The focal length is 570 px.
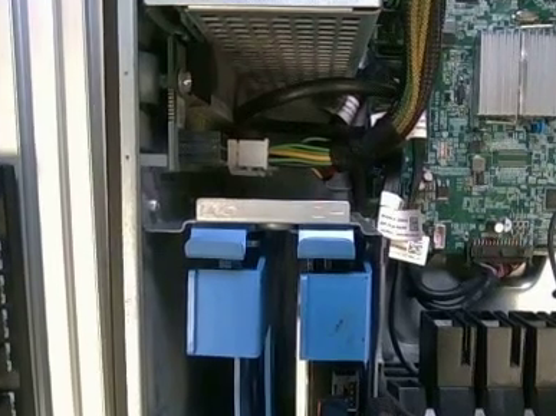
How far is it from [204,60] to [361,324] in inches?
4.00

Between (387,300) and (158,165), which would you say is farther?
(387,300)

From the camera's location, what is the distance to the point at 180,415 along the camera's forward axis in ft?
0.650

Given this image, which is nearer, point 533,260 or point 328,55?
point 328,55

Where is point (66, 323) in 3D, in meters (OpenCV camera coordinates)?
(-0.125, 0.069, 0.339)

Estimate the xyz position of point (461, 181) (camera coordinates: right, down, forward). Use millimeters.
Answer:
(98, -14, 296)

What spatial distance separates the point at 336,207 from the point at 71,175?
21.9cm

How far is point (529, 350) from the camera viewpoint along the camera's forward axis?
0.226 m

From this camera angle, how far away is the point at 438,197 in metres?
0.296

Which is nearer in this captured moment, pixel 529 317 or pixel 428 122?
pixel 529 317

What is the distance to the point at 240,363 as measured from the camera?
0.192 m

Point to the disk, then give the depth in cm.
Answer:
(332, 300), 16.5 cm

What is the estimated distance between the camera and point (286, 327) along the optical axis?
211mm

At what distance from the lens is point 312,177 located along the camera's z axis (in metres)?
0.245

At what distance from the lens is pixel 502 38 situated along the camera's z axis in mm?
284

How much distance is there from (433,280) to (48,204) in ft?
0.735

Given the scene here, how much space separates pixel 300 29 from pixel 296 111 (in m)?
0.118

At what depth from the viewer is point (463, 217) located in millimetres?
298
